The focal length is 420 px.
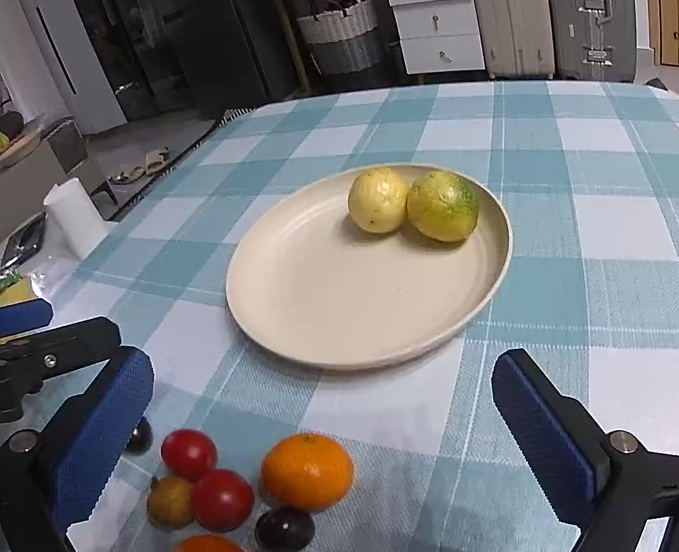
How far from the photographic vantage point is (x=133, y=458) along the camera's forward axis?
0.853ft

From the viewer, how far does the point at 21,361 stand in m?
0.103

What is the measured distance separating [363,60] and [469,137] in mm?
1891

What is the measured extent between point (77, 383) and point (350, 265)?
280 mm

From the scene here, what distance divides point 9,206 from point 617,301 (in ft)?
5.020

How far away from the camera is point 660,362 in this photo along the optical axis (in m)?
0.200

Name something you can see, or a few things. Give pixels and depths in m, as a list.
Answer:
- paper roll [78,210]: 0.624 m
- cream plate [303,299]: 0.330 m

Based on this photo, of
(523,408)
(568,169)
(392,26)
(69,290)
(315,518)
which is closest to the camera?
(523,408)

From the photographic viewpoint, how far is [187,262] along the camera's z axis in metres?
0.425

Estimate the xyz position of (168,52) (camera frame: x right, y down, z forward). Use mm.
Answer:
(-1281, -1653, 2594)

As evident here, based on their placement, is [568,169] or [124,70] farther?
[124,70]

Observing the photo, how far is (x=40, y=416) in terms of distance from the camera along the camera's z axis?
1.006 feet

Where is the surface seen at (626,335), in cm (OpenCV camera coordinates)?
(18.7, 4.3, 22.3)

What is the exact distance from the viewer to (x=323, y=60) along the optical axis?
2.096 meters

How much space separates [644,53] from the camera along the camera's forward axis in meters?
1.680

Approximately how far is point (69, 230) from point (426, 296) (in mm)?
643

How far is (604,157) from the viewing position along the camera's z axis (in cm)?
35.4

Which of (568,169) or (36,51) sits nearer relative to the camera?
(568,169)
